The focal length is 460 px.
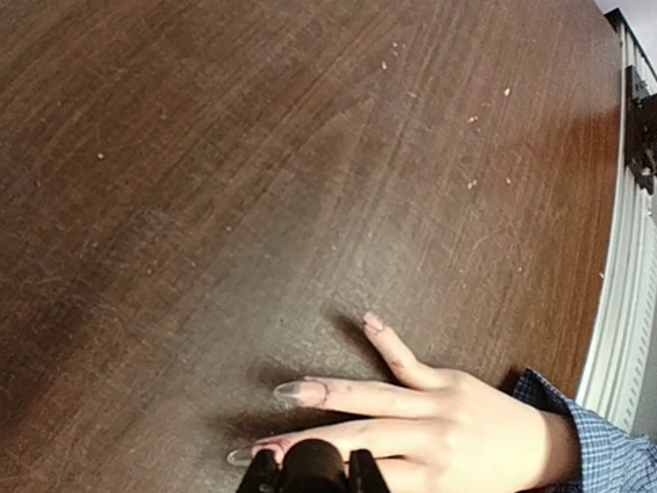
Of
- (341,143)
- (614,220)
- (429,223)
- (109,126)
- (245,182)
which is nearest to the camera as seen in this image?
(109,126)

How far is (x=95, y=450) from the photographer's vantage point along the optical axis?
0.147m

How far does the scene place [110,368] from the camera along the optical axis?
0.156 m

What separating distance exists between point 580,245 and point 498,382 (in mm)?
157

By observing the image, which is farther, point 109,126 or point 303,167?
point 303,167

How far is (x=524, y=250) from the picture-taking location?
0.981 feet

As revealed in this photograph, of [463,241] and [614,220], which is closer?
[463,241]

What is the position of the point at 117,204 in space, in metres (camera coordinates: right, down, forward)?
(-0.083, -0.016, 0.167)

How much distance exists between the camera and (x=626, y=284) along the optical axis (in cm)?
39.1

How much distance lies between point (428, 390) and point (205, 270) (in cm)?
12.2

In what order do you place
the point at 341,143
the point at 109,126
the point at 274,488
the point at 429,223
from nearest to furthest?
the point at 274,488 < the point at 109,126 < the point at 341,143 < the point at 429,223

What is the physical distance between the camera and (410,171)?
0.251m

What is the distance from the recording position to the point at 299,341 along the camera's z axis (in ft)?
0.656

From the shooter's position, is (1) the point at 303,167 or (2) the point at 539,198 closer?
(1) the point at 303,167

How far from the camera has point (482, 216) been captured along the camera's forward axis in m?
0.279

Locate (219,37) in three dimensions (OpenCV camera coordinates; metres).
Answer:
(-0.052, -0.101, 0.201)

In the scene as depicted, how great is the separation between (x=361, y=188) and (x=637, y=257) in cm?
36.3

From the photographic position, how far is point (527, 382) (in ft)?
0.890

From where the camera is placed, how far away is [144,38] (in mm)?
181

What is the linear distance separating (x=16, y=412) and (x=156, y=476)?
0.060 meters

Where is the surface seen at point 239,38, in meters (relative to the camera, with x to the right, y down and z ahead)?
(-0.043, -0.102, 0.207)

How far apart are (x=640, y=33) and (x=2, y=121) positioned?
81.0 cm

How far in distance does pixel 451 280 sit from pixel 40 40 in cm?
24.3
